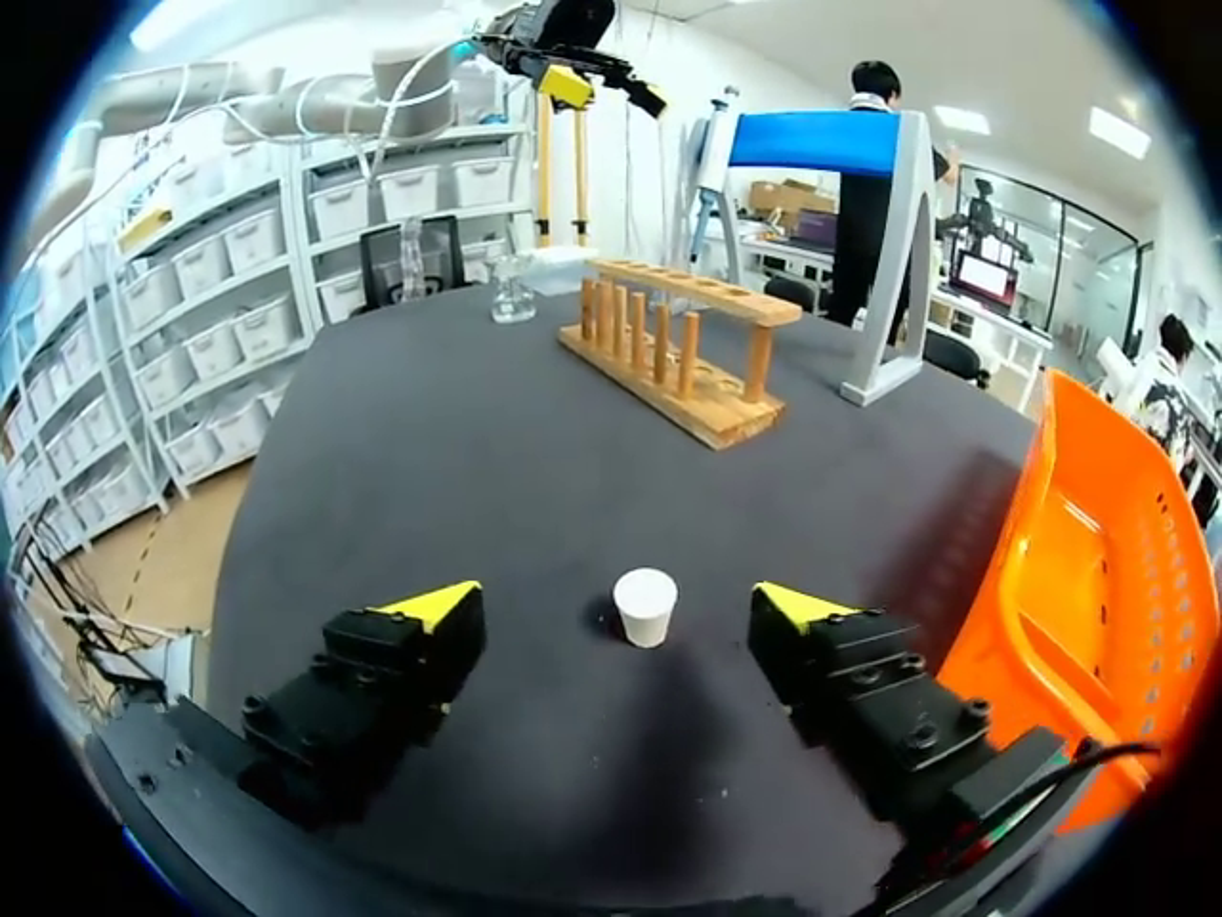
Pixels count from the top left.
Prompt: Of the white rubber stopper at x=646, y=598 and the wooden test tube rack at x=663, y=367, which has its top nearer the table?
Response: The white rubber stopper.

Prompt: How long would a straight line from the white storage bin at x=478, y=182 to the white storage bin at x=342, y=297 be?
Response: 80.9 centimeters.

